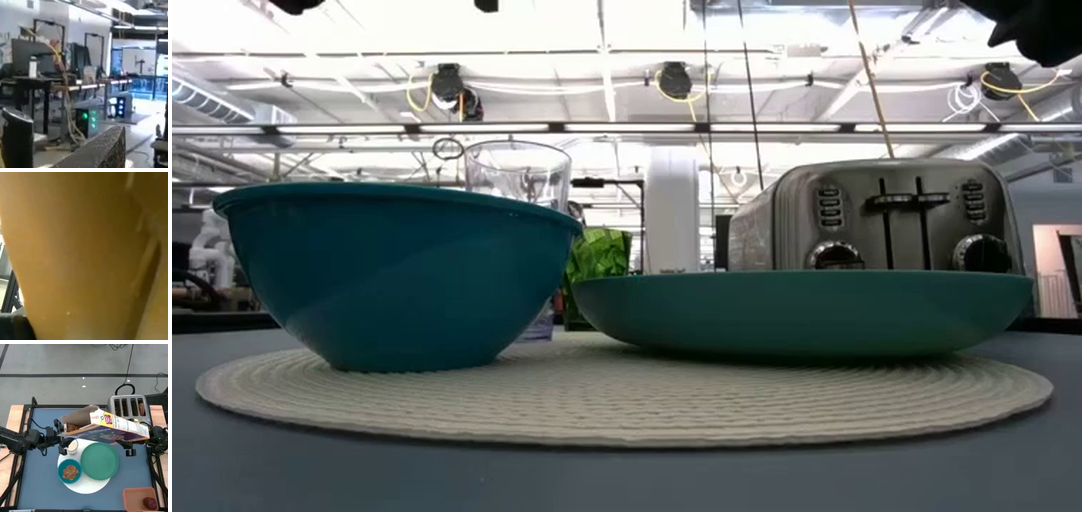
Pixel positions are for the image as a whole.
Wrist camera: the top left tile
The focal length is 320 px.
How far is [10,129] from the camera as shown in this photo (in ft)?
4.954

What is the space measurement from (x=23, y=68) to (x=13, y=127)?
270.0cm

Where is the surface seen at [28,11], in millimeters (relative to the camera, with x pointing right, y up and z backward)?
(-856, 1192, -5594)

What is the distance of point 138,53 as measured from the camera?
16.730 feet

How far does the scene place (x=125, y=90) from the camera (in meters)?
5.044

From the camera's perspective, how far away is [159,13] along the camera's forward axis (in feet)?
17.154

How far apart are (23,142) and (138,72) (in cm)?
375.1

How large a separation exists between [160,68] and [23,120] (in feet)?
12.591

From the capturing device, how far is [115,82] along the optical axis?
4996 mm

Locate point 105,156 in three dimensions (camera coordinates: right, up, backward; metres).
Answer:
(0.006, -0.018, -0.079)

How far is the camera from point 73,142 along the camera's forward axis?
4.269 meters

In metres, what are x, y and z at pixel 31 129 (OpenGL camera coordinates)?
(-0.222, -0.204, -1.530)

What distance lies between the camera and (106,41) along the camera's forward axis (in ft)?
16.985

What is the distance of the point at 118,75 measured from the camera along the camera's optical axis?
5022 millimetres

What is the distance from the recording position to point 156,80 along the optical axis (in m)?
5.026
